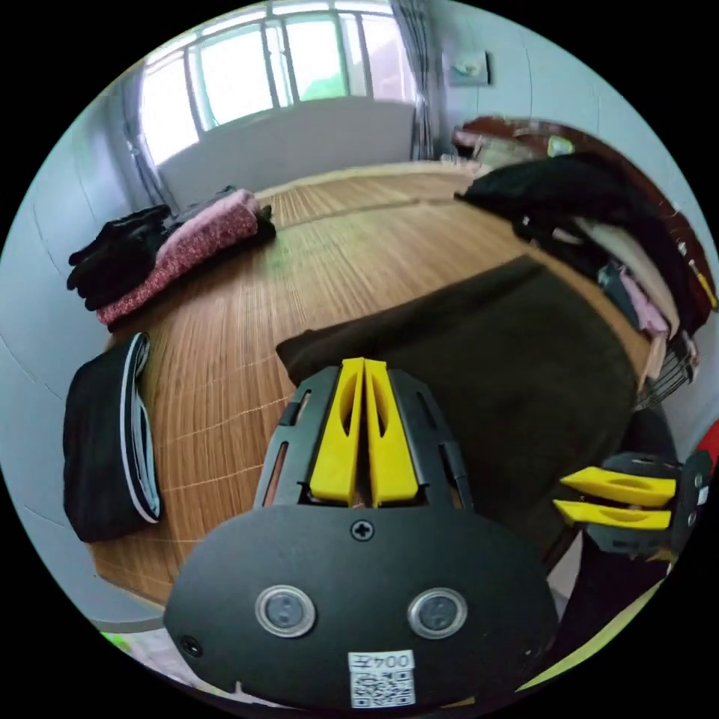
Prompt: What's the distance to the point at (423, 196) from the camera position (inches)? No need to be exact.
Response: 22 inches

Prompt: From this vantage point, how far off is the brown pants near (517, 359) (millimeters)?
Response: 186 millimeters

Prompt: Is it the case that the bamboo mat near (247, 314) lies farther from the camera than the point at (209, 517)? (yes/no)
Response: Yes

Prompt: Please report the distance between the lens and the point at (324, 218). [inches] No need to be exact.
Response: 19 inches

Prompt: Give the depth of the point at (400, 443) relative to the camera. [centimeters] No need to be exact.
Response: 8 centimeters

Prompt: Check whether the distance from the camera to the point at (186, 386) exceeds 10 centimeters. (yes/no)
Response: Yes

